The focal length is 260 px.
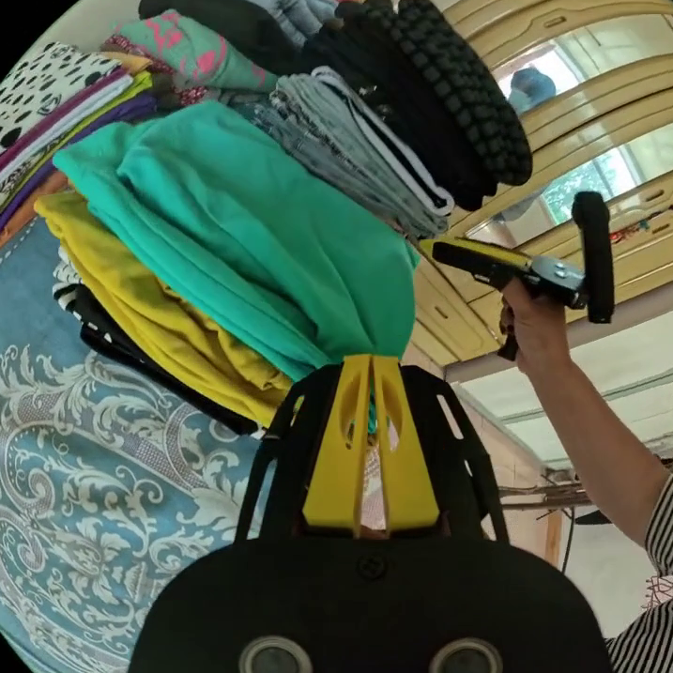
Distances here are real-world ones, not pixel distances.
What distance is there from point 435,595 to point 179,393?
0.39 meters

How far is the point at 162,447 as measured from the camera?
11.91 inches

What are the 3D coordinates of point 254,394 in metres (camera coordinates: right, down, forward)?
(-0.089, 0.060, 0.273)

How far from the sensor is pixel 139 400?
12.19 inches

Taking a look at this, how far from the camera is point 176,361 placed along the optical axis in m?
0.26

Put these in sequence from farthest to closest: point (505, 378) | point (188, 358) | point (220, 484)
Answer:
point (505, 378) → point (220, 484) → point (188, 358)

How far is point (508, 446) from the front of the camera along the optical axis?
251.8 centimetres

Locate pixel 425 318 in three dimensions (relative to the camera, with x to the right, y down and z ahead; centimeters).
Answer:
(62.8, -13.5, 180.7)

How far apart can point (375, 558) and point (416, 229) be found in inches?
28.71

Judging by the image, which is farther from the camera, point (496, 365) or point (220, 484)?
point (496, 365)

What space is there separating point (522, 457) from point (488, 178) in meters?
3.55

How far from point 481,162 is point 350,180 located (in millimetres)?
310

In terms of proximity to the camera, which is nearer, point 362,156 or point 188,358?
point 188,358

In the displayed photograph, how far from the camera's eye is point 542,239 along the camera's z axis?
3.447 feet

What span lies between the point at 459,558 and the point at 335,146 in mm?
732

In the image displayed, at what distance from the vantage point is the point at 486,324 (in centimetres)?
165.7

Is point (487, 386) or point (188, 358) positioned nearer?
point (188, 358)

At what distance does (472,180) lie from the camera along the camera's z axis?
0.51 m

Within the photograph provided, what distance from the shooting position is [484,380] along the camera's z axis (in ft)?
6.25

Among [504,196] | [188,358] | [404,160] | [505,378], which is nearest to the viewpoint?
[188,358]

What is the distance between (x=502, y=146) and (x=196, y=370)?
690mm

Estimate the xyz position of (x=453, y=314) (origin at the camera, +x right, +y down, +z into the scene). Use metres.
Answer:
(0.796, -0.162, 1.693)

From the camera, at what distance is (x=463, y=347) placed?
1.93 metres
